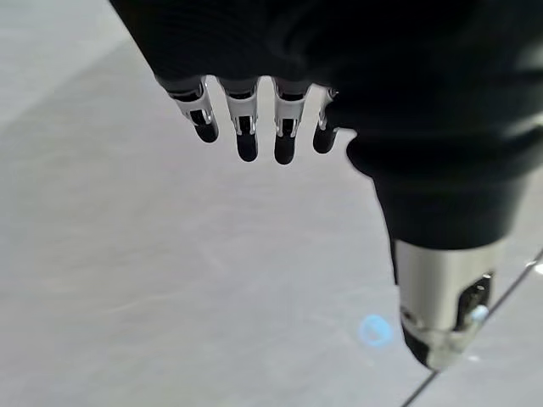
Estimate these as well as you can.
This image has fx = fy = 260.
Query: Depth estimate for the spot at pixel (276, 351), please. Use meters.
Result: about 0.471 meters
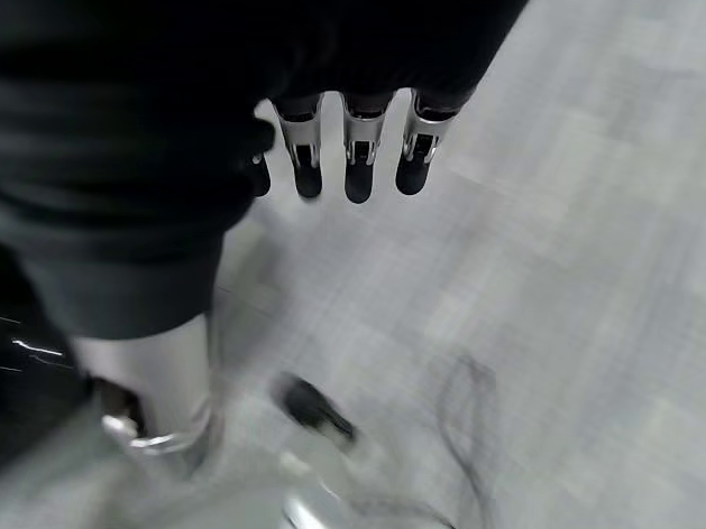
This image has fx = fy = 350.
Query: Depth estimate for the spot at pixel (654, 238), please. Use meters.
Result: about 0.701 meters
